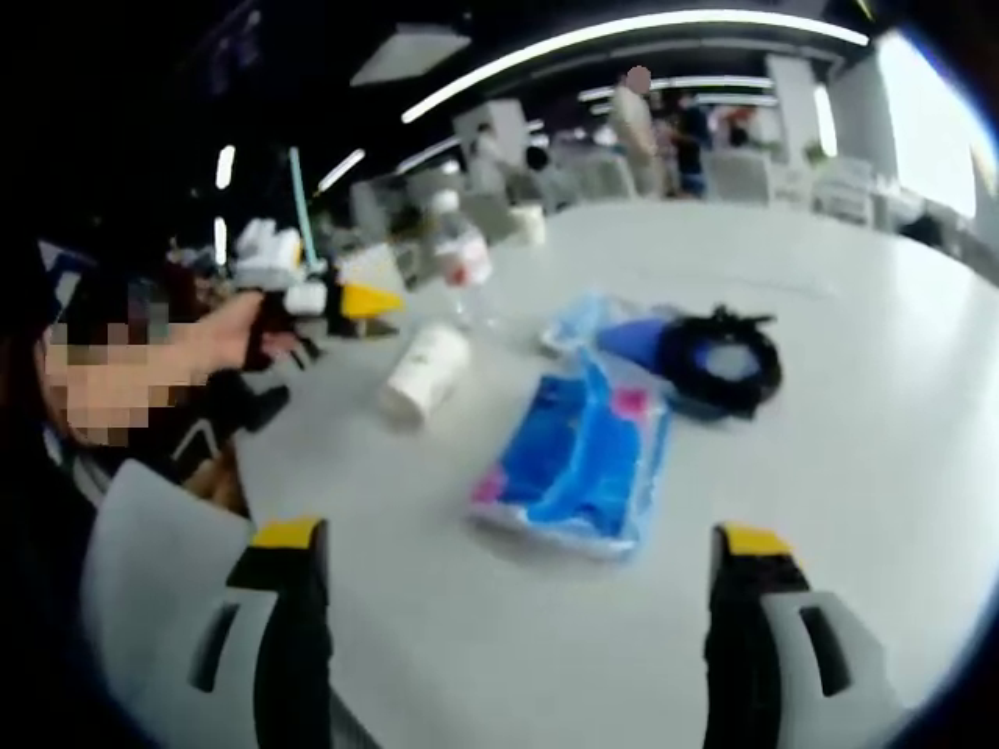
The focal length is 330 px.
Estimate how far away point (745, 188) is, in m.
1.365
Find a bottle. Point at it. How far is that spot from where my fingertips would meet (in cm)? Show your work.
Where the fingertips would meet: pixel (541, 514), depth ~ 12.8 cm
Bottle: pixel (462, 258), depth ~ 36.1 cm
Forward = object depth - fingertip depth = 36.1 - 12.8 = 23.3 cm
Right of the fingertips ~ -7.0 cm
Down from the fingertips ~ -19.4 cm
Distance = sqrt(forward**2 + right**2 + down**2) = sqrt(23.3**2 + (-7.0)**2 + (-19.4)**2) = 31.1 cm
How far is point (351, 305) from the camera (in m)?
0.246
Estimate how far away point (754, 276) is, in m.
0.349
